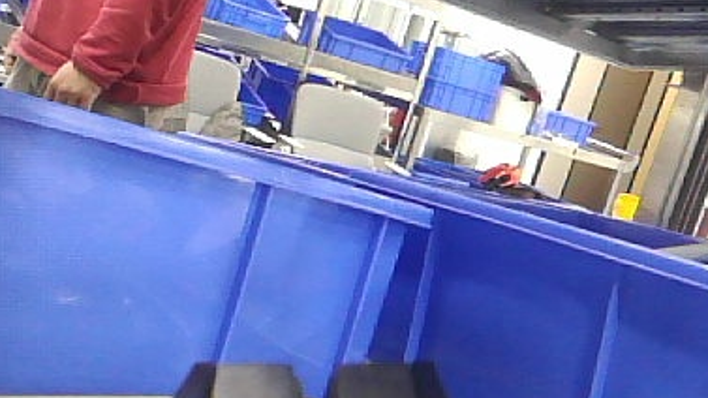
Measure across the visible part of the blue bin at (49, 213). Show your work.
Physical size ≈ 16.4 cm
Opposite edges: (1, 391), (77, 110)
Apparent size = √((77 - 1)² + (391 - 110)²) = 291 px
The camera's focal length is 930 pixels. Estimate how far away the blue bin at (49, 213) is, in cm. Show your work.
Distance = focal length × physical size / apparent size = 930 × 16.4 / 291 = 52.4 cm
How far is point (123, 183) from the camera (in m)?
0.561
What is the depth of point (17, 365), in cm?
53.3
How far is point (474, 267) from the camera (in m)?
0.769
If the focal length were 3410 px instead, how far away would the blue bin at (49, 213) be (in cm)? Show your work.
Distance = focal length × physical size / apparent size = 3410 × 16.4 / 291 = 192.2 cm
